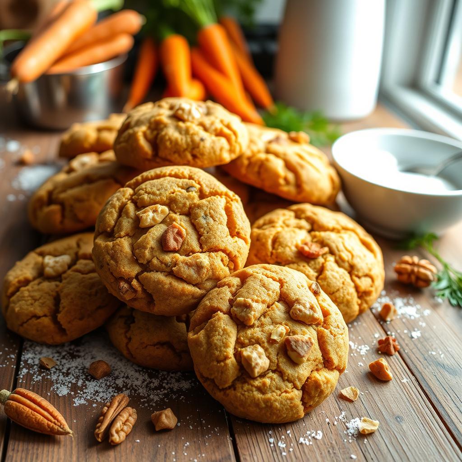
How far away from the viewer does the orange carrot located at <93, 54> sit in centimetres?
About 62.8 cm

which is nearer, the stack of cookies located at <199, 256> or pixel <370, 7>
The stack of cookies located at <199, 256>

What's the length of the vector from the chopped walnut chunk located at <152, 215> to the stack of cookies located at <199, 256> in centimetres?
About 3.1 cm

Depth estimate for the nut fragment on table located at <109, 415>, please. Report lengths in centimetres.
About 34.5 cm

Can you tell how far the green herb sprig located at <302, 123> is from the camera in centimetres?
About 61.9 cm

